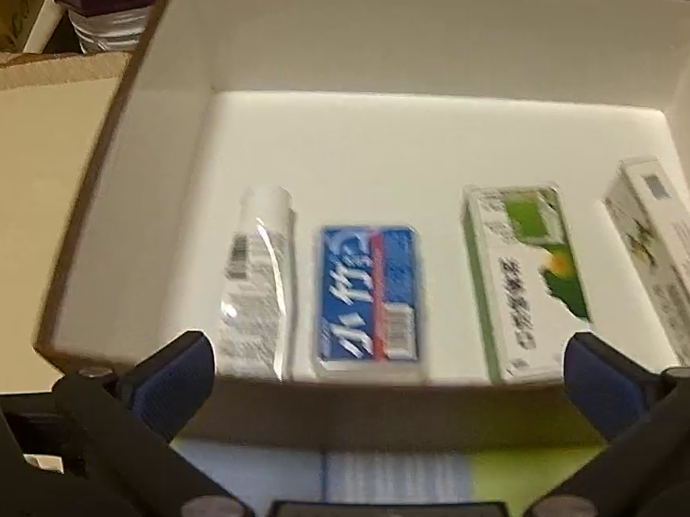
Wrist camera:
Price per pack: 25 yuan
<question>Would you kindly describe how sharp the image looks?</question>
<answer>Somewhat blurry</answer>
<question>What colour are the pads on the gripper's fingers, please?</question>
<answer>Dark blue</answer>
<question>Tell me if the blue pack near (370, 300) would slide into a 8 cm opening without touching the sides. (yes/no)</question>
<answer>yes</answer>
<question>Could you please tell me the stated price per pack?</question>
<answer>The stated price is 25 yuan per pack.</answer>
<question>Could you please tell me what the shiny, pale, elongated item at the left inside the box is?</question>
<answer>A squeeze tube</answer>
